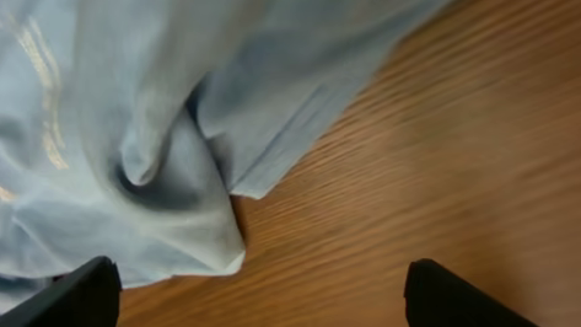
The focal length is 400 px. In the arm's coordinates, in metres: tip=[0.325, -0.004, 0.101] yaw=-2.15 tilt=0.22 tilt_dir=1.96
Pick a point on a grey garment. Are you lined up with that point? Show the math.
Grey garment: pixel (236, 14)
Going straight down, the gripper lands at: (293, 76)
Offset right in the image ≈ -0.025 m
Offset up in the image ≈ 0.028 m
Image right, in the arm's axes = (cos(yaw), sin(yaw)) = (cos(-2.15), sin(-2.15)) = (-0.547, -0.837)
Image up, in the arm's axes = (-sin(yaw), cos(yaw)) = (0.837, -0.547)
Move = offset right × image right + offset up × image up = -0.025 × (-0.547, -0.837) + 0.028 × (0.837, -0.547) = (0.037, 0.006) m
Target = tip + move = (0.325, -0.004) + (0.037, 0.006) = (0.362, 0.002) m
Length of the move = √(0.037² + 0.006²) = 0.037 m
Lined up (within 0.02 m)? 0.037 ≥ 0.02, so no
